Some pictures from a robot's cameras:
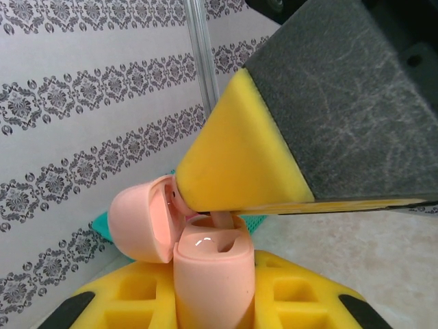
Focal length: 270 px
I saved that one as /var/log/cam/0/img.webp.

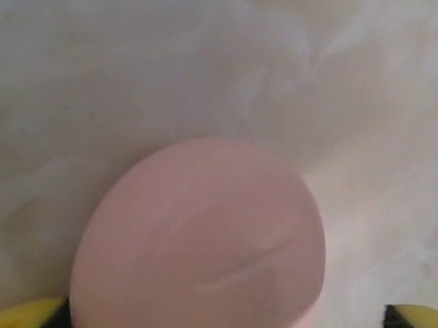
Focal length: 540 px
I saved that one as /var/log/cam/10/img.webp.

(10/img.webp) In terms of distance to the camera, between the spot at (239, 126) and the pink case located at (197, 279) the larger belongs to the spot at (239, 126).
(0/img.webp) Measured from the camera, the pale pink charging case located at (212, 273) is 5.9 centimetres away.
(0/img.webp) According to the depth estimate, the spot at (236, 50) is 67.9 centimetres from the camera.
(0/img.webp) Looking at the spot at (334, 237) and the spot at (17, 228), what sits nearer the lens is the spot at (17, 228).
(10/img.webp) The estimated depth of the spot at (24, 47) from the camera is 8.3 centimetres.
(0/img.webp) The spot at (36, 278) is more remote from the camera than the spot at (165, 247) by 37.7 centimetres.
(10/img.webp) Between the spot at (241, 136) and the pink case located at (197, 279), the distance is 3.4 centimetres.
